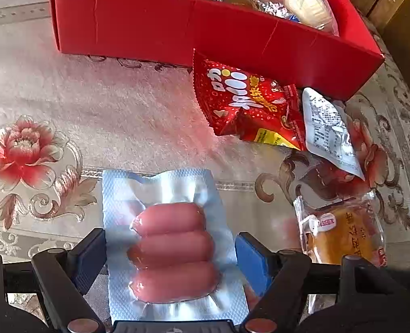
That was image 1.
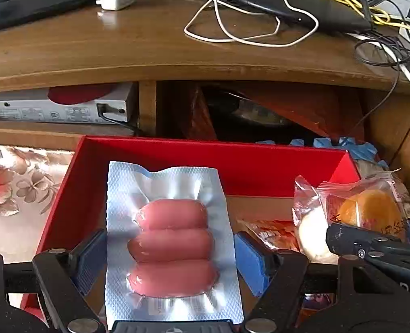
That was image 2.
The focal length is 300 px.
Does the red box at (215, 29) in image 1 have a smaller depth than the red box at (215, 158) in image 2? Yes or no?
yes
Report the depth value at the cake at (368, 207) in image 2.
16.1 cm
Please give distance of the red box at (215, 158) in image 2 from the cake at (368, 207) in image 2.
17.0 cm
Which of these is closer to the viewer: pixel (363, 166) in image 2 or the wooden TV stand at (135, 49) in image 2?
the wooden TV stand at (135, 49) in image 2
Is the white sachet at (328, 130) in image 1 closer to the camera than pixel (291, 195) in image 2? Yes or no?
yes
